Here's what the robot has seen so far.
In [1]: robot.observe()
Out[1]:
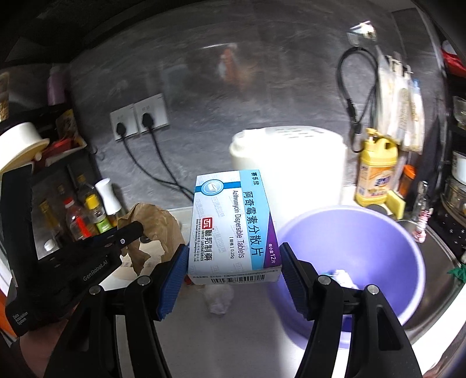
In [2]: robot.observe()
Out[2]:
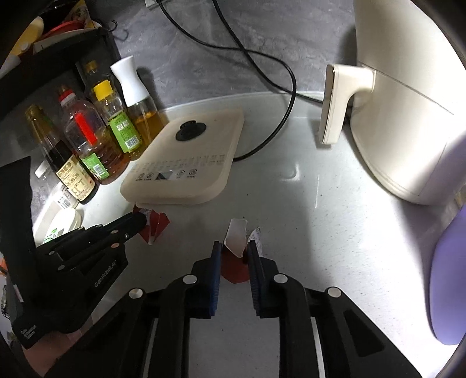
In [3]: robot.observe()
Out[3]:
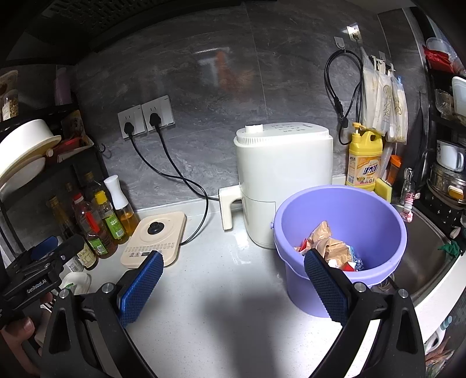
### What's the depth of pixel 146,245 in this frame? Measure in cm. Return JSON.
{"answer_cm": 44.5}

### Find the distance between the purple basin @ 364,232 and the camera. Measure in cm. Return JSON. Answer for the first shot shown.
{"answer_cm": 21.2}

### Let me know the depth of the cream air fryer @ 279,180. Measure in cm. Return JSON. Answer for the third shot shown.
{"answer_cm": 30.9}

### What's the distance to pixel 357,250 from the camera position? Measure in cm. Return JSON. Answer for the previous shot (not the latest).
{"answer_cm": 14.0}

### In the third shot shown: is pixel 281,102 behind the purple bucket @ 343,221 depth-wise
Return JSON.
{"answer": true}

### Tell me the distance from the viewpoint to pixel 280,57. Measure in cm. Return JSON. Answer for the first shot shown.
{"answer_cm": 33.2}

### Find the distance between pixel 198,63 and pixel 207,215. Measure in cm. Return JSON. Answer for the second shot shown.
{"answer_cm": 29.1}

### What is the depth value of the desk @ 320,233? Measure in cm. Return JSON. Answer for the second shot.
{"answer_cm": 16.3}

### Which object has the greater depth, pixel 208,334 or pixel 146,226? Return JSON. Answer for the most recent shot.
{"answer": "pixel 146,226"}

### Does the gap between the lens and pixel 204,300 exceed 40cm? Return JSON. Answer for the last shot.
{"answer": false}

